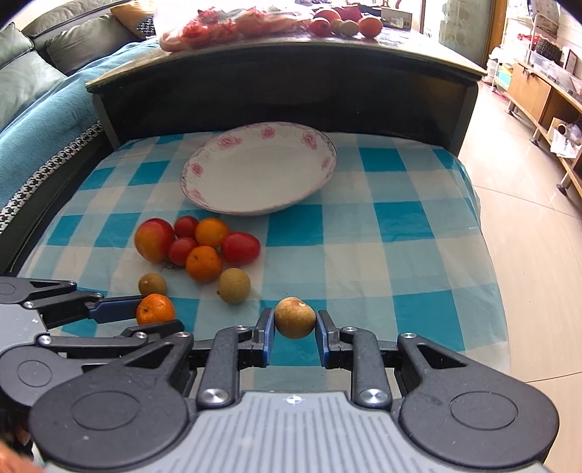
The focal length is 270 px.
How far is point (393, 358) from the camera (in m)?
0.087
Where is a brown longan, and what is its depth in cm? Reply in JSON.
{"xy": [295, 317], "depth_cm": 12.9}
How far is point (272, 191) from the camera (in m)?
0.294
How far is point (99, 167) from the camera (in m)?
0.375
